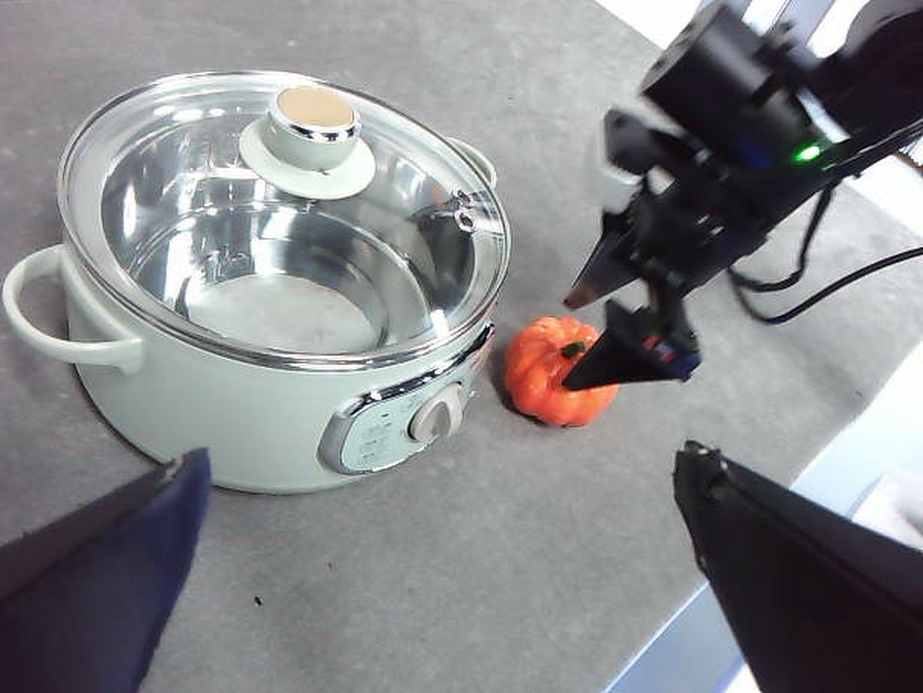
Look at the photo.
- whats the distance gripper tips -> the pumpkin
Give it in millimeters. Just the number.
= 352
- sideways offset the pot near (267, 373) vs gripper
Give it in millimeters. Just the number. Count right as positive.
= -82
- what's the forward distance to the pot from the fingertips along the gripper's pointing direction
Give it in millimeters. Just the number.
= 177
